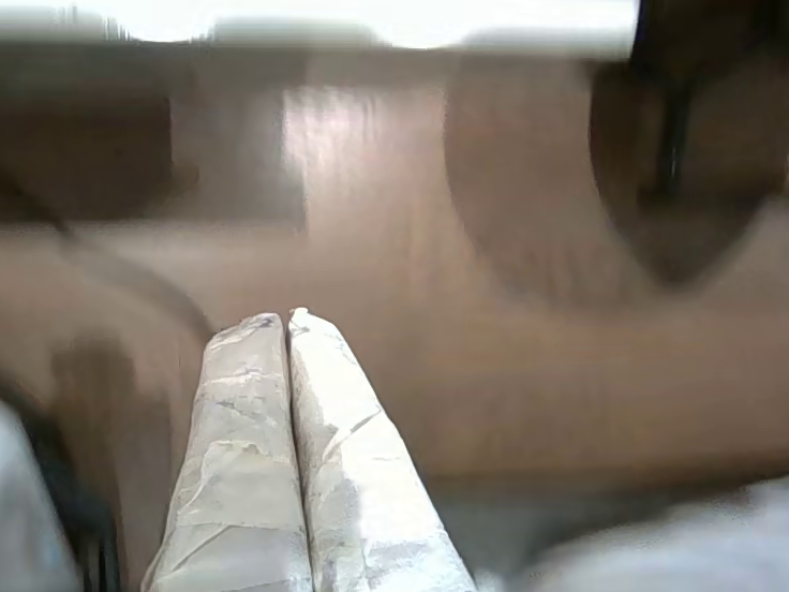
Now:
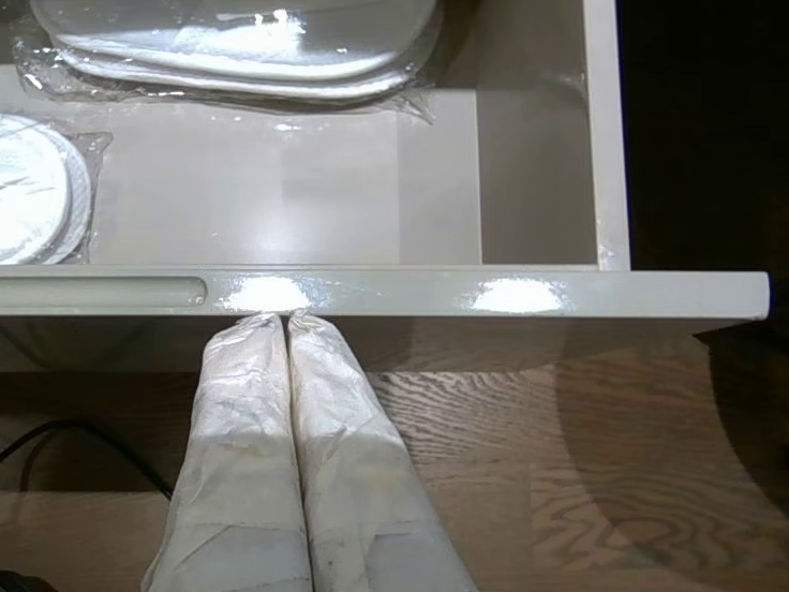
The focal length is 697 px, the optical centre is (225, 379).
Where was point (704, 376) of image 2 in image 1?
[584, 107]
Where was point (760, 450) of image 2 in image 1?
[619, 183]
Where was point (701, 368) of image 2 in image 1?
[583, 99]
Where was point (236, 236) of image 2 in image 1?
out of view
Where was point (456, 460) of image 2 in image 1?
[343, 193]
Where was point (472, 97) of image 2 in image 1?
out of view
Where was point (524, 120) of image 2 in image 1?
out of view
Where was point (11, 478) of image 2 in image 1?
out of view
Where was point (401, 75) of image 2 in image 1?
out of view
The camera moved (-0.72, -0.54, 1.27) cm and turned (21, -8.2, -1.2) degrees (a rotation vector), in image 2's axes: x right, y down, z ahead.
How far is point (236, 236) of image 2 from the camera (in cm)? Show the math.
Match in image 1: out of view, so can't triangulate
Depth ≈ 47.0 cm
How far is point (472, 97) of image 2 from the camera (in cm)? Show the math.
Match in image 1: out of view, so can't triangulate
Depth ≈ 47.9 cm
